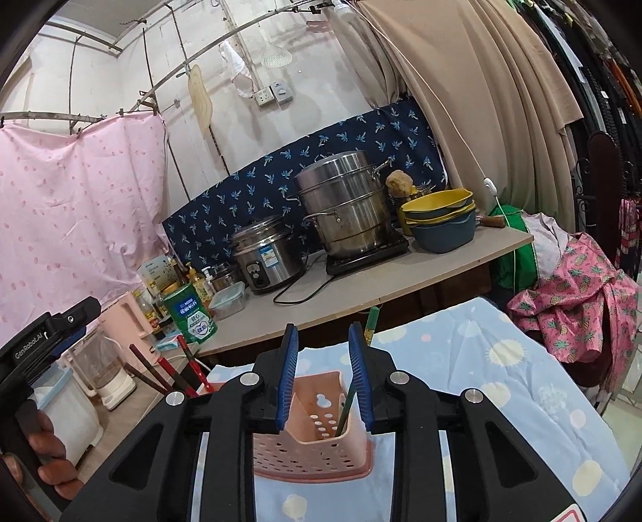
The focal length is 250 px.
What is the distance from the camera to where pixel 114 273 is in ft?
2.595

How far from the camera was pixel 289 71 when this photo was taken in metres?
0.983

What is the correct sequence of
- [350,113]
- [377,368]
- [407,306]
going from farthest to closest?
[350,113], [407,306], [377,368]

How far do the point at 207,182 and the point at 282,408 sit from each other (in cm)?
137.5

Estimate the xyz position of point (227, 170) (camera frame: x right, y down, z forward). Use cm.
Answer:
(-50.1, -52.2, 116.8)

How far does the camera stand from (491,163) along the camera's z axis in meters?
0.832

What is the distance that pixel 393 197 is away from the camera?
0.875 metres

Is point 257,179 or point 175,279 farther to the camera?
point 175,279

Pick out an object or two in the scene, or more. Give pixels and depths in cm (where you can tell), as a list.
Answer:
- red chopsticks (173,370): 17.9 cm
- green chopstick (369,321)

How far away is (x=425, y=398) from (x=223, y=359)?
2.477 ft

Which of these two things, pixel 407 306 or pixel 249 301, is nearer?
pixel 407 306

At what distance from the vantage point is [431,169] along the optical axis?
35.81 inches

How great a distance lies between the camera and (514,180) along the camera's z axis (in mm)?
849

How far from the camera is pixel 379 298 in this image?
0.594 m

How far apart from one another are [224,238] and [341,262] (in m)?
0.691

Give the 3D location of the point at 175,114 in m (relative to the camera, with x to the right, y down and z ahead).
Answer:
(-0.851, -0.902, 1.045)

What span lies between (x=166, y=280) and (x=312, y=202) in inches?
34.64

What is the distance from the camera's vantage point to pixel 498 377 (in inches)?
10.50
